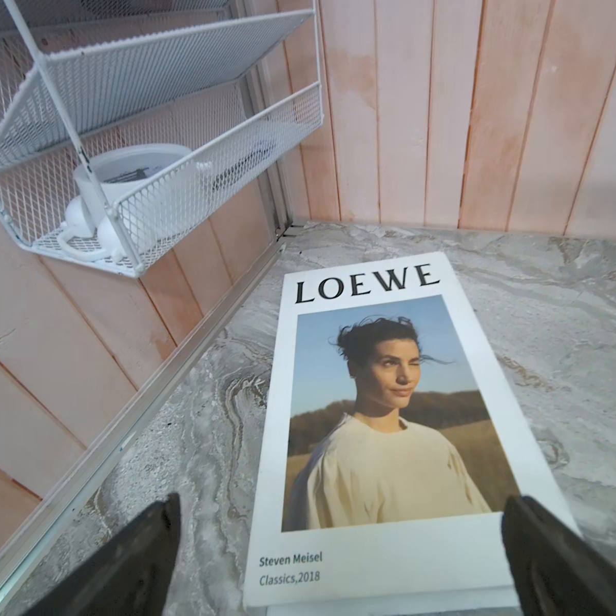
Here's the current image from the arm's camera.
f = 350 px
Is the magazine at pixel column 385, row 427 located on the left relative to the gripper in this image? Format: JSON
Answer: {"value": false}
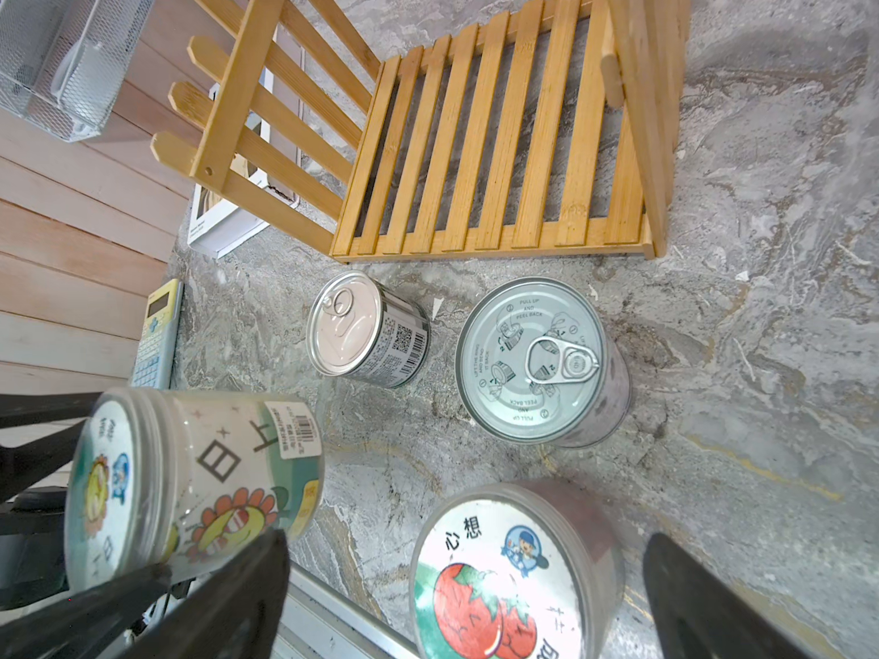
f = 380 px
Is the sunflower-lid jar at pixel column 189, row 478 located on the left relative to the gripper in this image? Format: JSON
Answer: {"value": true}
